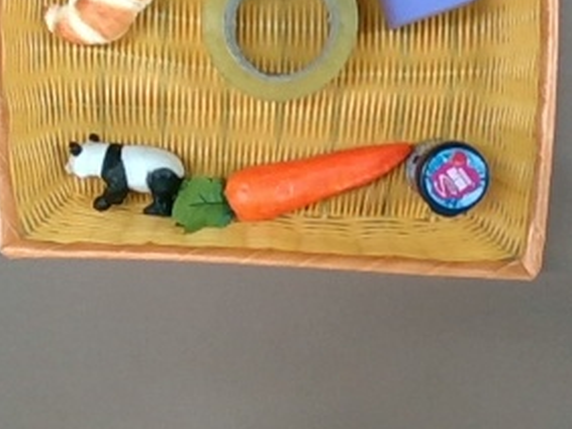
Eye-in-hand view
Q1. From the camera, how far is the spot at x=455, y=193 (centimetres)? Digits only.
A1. 52.9

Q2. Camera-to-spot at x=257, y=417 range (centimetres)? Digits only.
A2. 65.2

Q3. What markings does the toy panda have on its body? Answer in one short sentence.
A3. It has a white body with a black band around the shoulders and black legs.

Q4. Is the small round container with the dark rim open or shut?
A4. Shut

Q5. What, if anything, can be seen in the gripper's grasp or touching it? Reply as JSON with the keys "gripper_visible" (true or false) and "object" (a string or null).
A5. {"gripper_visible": false, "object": null}

